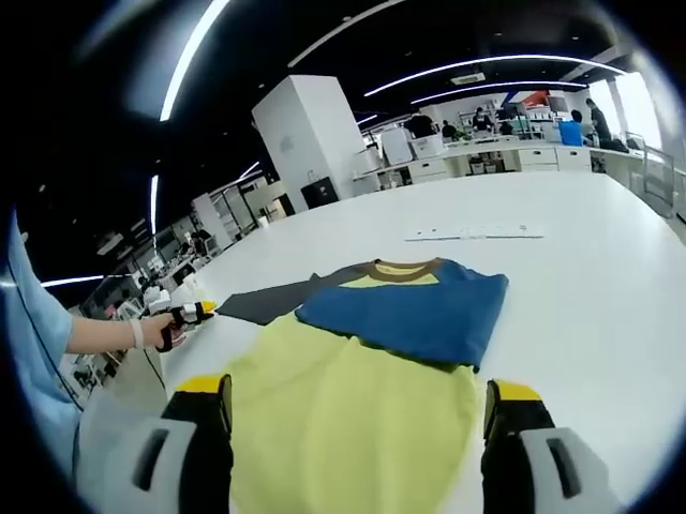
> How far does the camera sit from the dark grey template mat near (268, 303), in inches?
Roughly 18in from the viewpoint.
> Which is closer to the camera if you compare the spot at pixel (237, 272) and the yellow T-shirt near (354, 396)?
The nearer one is the yellow T-shirt near (354, 396).
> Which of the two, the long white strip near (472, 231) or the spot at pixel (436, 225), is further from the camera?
Looks like the spot at pixel (436, 225).
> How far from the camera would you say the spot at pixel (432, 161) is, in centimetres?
Close to 194cm.
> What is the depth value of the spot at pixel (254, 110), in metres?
It's roughly 2.48m from the lens.
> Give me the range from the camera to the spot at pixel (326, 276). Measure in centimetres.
Around 45cm.
